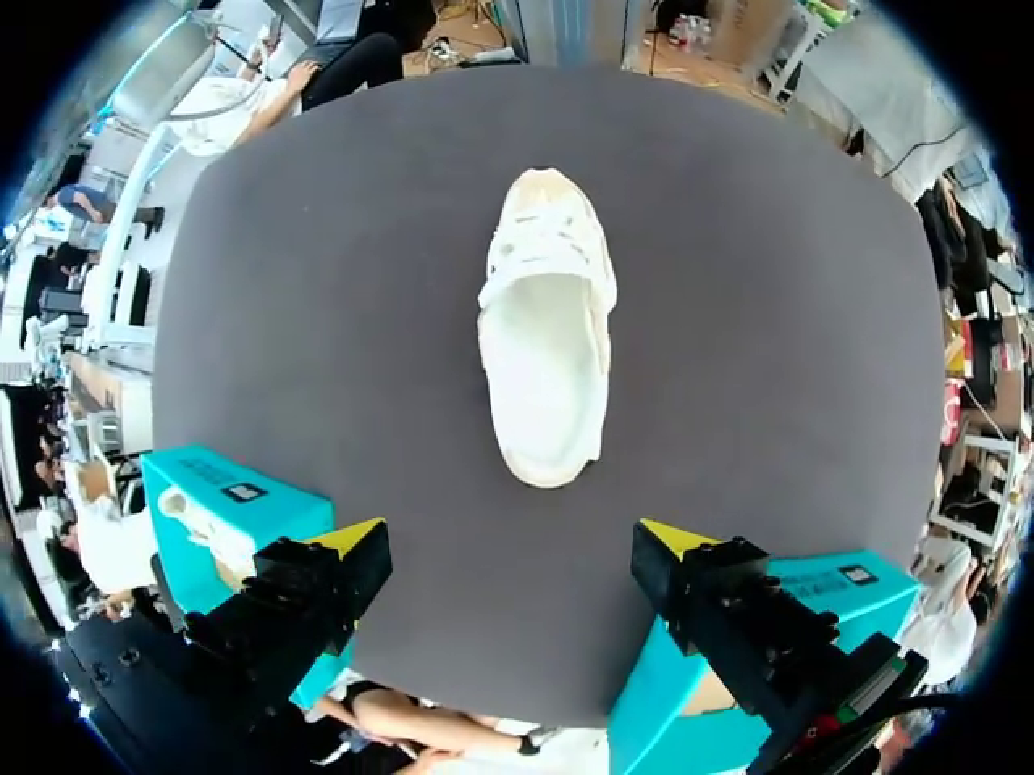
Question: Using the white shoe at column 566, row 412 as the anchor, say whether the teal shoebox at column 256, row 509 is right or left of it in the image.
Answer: left

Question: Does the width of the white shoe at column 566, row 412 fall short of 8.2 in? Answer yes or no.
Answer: yes

